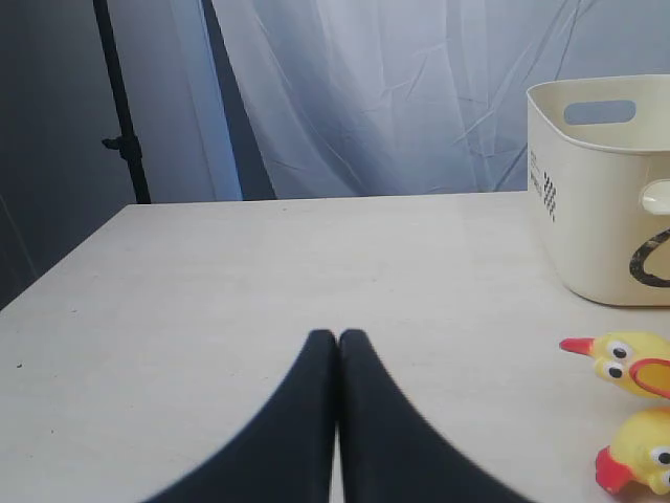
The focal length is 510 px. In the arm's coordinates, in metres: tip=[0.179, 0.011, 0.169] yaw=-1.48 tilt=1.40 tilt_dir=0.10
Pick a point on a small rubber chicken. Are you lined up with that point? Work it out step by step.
Small rubber chicken: pixel (631, 358)
Going straight down, the gripper lands: below the image
Offset right in the image ≈ 0.154 m
Offset up in the image ≈ 0.123 m
Image right, in the arm's axes = (cos(yaw), sin(yaw)) = (cos(-1.48), sin(-1.48)) = (0.091, -0.996)
Image up, in the arm's axes = (-sin(yaw), cos(yaw)) = (0.996, 0.091)
Move = offset right * image right + offset up * image up = 0.154 * (0.091, -0.996) + 0.123 * (0.996, 0.091) = (0.137, -0.142) m
New position = tip + move = (0.179, 0.011) + (0.137, -0.142) = (0.316, -0.131) m
Distance to move = sqrt(0.137^2 + (-0.142)^2) = 0.197 m
Lined up (within 0.02 m)? 0.197 >= 0.02, so no
